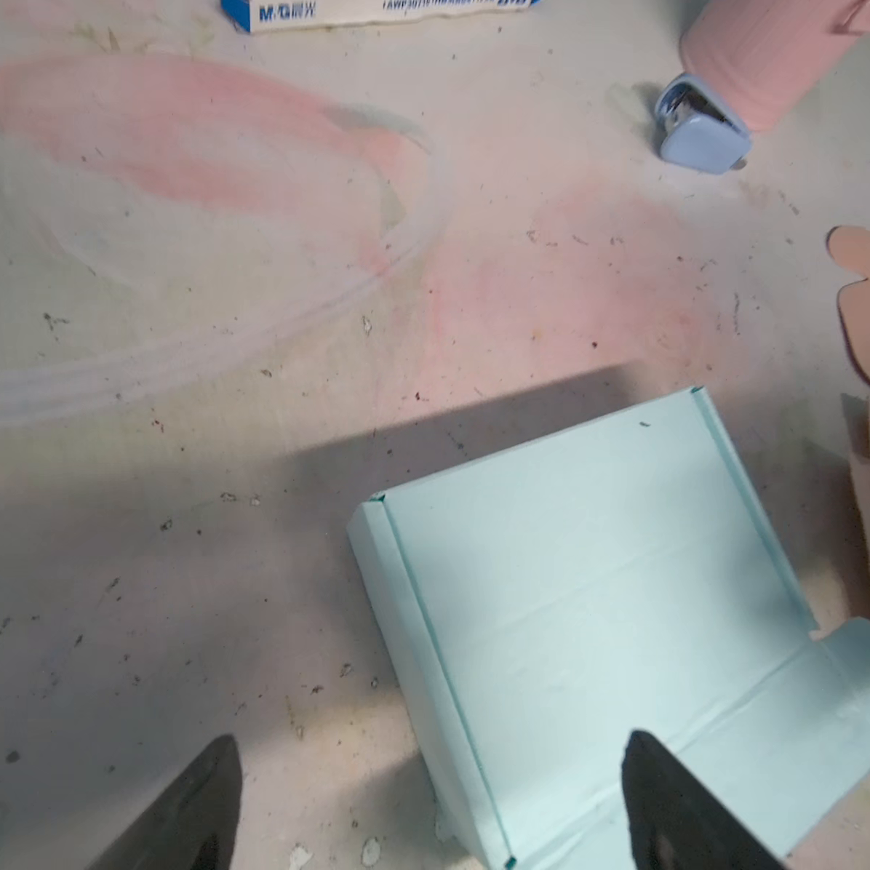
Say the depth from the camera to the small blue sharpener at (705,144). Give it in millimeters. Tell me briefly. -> 304 millimeters from the camera.
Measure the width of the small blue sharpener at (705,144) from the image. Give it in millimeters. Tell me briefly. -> Best guess: 64 millimeters.
